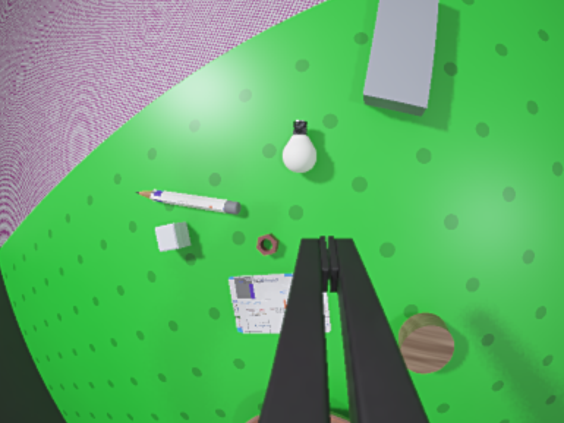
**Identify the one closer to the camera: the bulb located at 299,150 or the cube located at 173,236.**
bulb

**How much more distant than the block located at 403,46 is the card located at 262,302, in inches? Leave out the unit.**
2.7

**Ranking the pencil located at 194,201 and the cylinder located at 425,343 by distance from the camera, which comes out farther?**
pencil

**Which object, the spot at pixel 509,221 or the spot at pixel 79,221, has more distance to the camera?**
spot at pixel 79,221

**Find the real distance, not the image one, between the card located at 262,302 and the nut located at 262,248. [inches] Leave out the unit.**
1.9

